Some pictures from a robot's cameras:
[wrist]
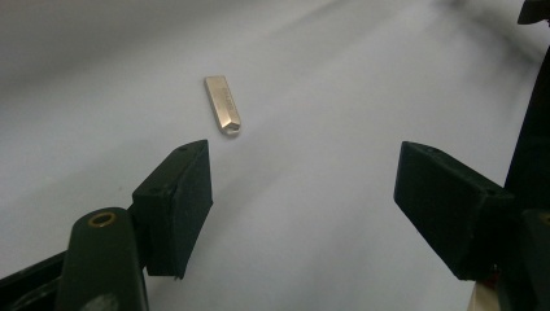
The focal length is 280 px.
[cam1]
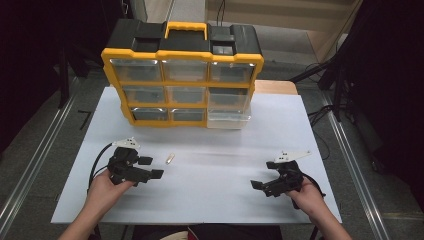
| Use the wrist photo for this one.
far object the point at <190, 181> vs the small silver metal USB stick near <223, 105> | small silver metal USB stick near <223, 105> |
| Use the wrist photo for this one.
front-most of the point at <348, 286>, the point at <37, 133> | point at <37, 133> |
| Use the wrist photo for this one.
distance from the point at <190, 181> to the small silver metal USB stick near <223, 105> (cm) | 9.2 |
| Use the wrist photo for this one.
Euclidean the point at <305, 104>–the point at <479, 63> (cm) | 24.0 |
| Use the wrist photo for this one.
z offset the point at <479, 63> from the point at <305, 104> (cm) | 11.3 |
